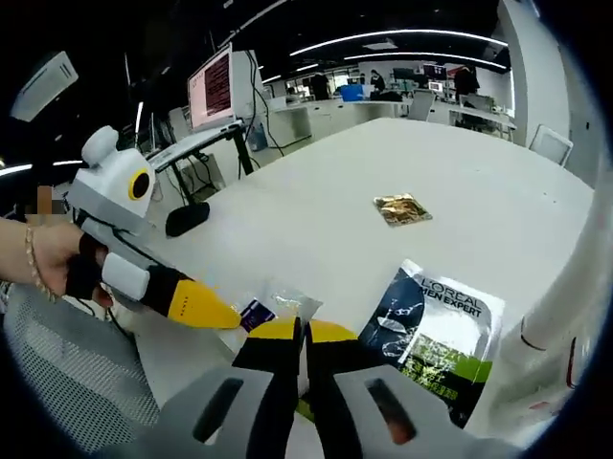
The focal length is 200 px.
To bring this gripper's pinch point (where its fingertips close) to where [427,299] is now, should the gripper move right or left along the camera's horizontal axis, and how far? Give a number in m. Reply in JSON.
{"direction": "right", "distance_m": 0.092}

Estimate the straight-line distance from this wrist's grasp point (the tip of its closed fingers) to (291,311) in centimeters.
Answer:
2.1

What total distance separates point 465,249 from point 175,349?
12.76 inches

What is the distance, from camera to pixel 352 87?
7.054ft

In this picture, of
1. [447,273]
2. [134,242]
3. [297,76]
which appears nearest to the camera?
[134,242]

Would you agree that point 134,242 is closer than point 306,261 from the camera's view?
Yes

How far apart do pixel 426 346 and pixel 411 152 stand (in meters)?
0.451

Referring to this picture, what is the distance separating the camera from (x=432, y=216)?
226 millimetres

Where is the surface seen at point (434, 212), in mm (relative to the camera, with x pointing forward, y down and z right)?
(232, -24, 176)

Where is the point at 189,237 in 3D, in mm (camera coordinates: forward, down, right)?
(308, 12, -196)

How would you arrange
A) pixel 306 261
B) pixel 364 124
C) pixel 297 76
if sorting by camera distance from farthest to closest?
pixel 297 76, pixel 364 124, pixel 306 261

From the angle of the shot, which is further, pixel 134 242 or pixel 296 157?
pixel 296 157

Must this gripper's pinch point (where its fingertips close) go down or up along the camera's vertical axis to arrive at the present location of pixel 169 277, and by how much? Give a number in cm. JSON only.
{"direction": "up", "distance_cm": 2.7}

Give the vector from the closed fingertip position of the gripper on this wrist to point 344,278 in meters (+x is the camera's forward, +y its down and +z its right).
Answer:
(0.058, -0.009, 0.027)

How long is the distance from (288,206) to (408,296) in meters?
0.225

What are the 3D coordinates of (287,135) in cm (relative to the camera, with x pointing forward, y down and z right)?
(345.3, -176.2, -29.4)

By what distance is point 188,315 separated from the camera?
0.099 meters

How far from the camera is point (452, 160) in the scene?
356 millimetres

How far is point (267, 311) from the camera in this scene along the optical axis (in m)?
0.131

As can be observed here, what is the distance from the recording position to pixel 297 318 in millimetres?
110

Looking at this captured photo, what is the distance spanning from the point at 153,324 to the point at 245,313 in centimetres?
15.2

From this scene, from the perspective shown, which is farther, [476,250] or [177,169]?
[177,169]

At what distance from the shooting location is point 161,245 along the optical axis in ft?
1.014

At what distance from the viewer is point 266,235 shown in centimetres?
26.6

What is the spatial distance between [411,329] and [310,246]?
143mm

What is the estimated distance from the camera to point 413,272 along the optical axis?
168 millimetres

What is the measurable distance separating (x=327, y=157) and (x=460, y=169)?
318mm
